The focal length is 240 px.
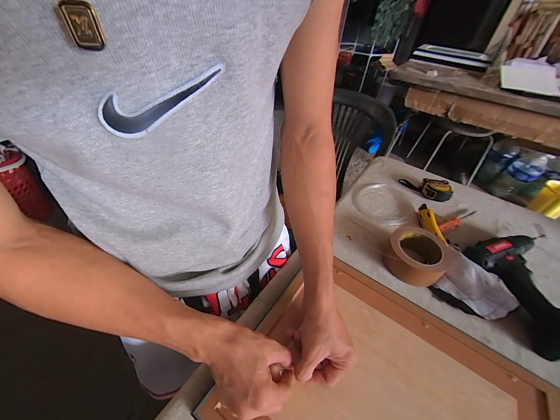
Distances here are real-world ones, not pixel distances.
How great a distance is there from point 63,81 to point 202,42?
0.249 ft

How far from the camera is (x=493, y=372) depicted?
33.5 centimetres

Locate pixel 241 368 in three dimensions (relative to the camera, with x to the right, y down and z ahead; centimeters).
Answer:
(-4.1, 16.7, 24.8)

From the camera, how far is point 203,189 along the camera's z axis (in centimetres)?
21.2

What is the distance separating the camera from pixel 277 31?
0.163 metres

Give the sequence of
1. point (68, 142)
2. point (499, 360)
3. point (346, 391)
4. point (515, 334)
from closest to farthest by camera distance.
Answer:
point (68, 142)
point (346, 391)
point (499, 360)
point (515, 334)

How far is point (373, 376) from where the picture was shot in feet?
1.043

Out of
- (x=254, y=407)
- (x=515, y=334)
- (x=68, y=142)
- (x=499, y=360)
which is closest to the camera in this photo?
(x=68, y=142)

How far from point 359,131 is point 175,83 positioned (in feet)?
3.390

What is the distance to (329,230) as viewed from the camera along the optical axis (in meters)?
0.316

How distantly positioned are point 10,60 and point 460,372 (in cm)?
53.4

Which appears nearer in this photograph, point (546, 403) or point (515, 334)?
point (546, 403)

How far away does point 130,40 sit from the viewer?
0.124 meters

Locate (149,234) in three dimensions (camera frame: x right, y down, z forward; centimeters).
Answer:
(-14.8, 2.8, 26.6)

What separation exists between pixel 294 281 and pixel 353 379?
15.7 centimetres

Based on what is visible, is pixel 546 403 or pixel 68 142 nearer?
pixel 68 142

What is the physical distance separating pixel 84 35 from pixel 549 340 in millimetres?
634

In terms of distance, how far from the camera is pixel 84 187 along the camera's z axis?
9.10 inches

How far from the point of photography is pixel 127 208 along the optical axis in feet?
0.823

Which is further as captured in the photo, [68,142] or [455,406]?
[455,406]

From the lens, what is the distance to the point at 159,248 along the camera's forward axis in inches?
10.39

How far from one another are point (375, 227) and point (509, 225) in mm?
351

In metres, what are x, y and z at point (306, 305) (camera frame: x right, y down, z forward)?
(0.035, 0.125, 0.310)
